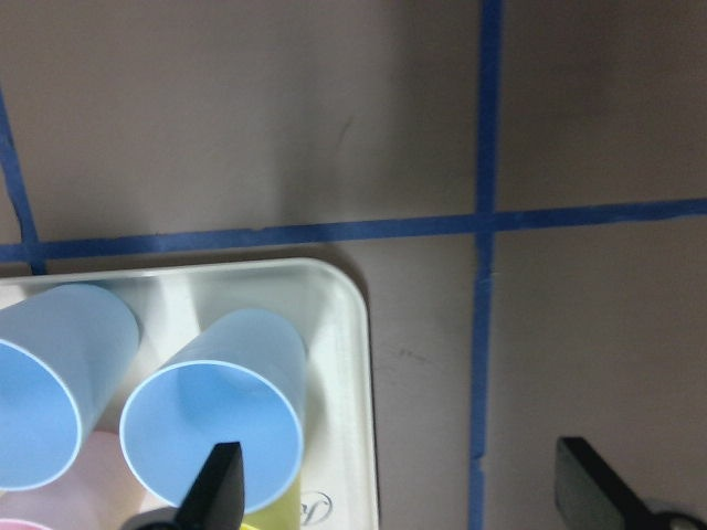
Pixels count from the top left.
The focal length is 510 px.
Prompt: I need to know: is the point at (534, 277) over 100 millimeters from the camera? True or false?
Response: true

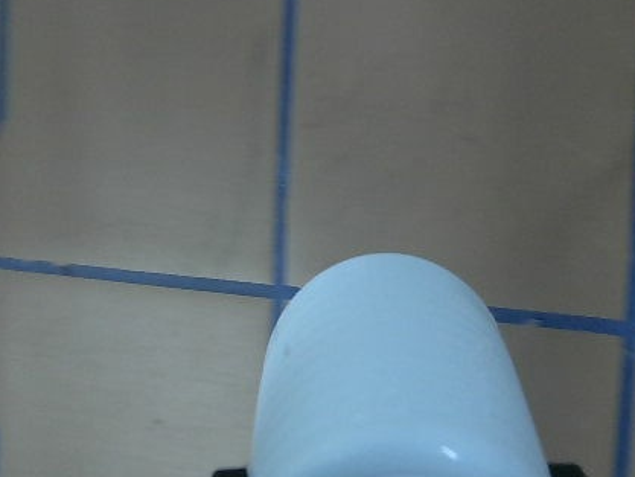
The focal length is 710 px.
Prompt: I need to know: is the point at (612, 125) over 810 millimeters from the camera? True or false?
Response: false

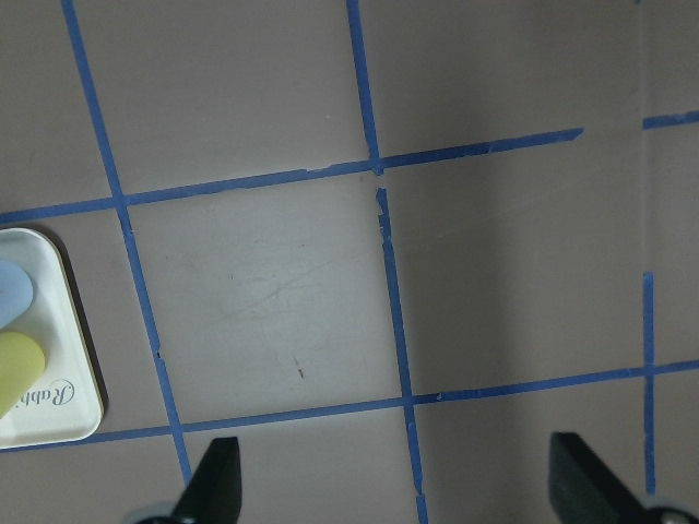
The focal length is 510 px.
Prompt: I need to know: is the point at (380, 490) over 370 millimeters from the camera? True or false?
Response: true

